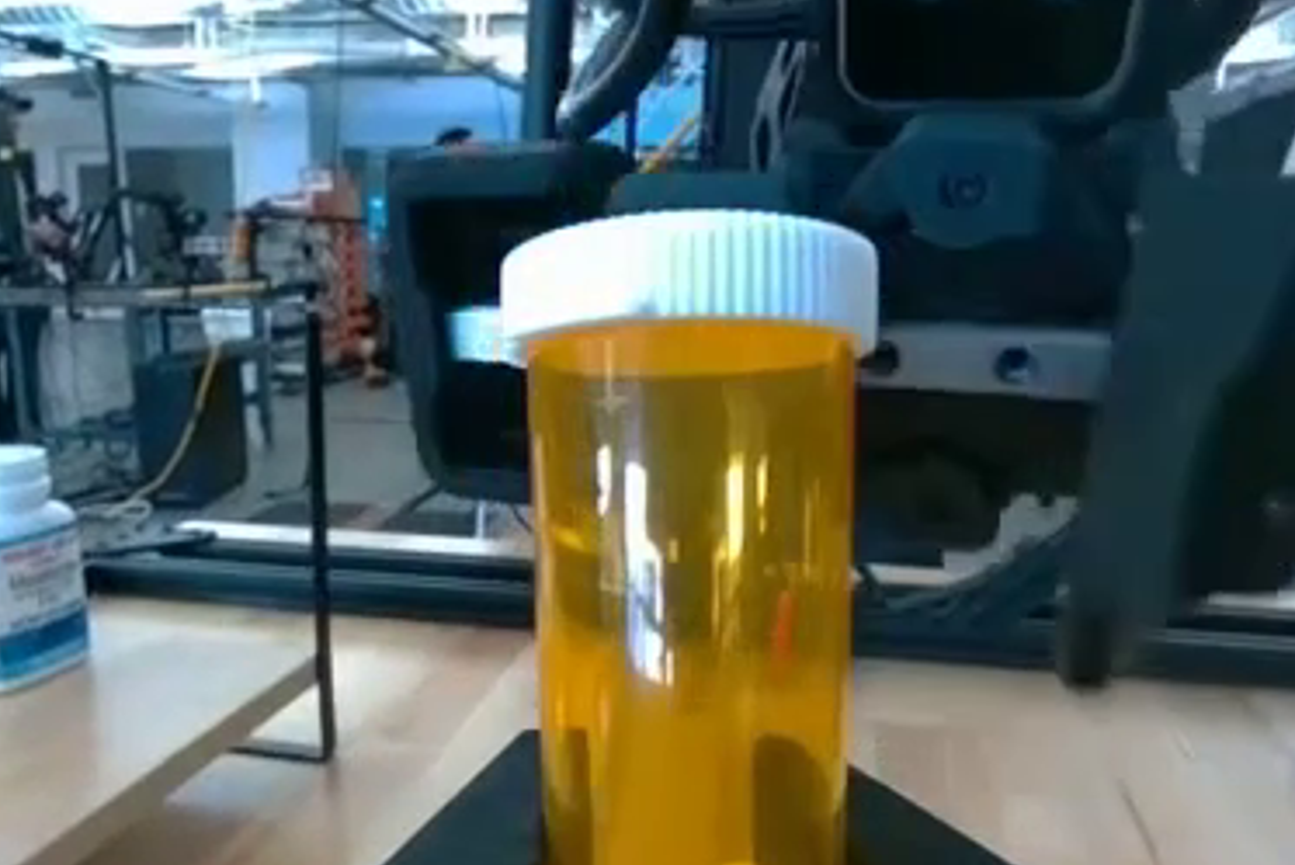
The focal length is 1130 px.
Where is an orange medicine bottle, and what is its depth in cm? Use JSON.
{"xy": [699, 679], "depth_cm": 7.7}
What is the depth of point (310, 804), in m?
0.494
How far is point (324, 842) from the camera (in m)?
0.461
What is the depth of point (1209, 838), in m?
0.472
